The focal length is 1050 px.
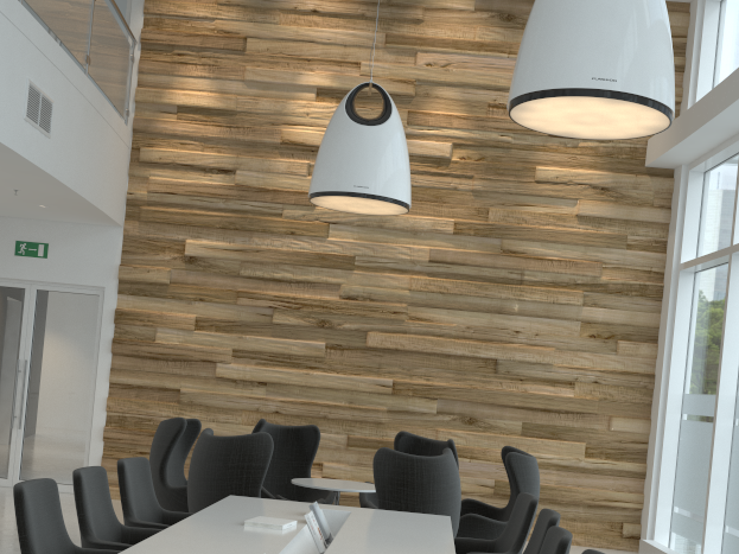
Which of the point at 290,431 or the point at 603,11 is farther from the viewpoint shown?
the point at 290,431

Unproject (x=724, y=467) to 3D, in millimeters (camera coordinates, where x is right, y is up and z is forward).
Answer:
(3323, -1777, 9574)

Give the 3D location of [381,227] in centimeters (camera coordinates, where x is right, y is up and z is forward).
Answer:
(14, 55, 1199)

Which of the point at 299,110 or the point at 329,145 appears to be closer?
the point at 329,145

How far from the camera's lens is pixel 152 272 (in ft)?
39.9

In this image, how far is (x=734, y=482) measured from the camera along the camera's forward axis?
9.38 m

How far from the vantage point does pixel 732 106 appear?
9227mm

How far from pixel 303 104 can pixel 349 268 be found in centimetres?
193

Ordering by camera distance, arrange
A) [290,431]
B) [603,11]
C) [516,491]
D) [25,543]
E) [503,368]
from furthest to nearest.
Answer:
[503,368], [290,431], [516,491], [603,11], [25,543]

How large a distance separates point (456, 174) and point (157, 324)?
378 cm

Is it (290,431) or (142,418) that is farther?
(142,418)

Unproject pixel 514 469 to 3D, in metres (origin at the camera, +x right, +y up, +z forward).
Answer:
(1.19, -1.57, 8.48)

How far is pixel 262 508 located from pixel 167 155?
661 centimetres

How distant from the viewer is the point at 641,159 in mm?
11813

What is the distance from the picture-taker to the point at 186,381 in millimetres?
12023

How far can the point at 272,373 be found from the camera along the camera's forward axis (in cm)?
1192

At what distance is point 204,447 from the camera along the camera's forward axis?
25.3 ft

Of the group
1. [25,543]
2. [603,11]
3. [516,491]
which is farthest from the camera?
[516,491]

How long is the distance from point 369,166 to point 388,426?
3.96m

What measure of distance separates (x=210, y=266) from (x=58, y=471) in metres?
2.96

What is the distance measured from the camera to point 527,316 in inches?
462

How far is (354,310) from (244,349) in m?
1.32

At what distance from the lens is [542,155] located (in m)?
11.9
